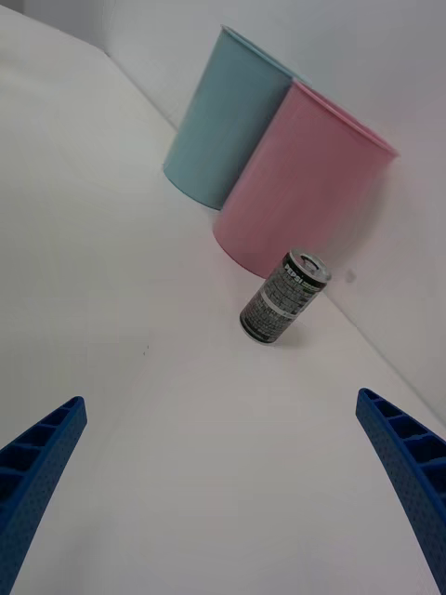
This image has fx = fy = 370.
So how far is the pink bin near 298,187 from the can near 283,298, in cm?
~15.5cm.

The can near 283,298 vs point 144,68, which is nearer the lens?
The can near 283,298.

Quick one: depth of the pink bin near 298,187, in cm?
~44.4cm.

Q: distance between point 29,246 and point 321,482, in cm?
~34.0cm.

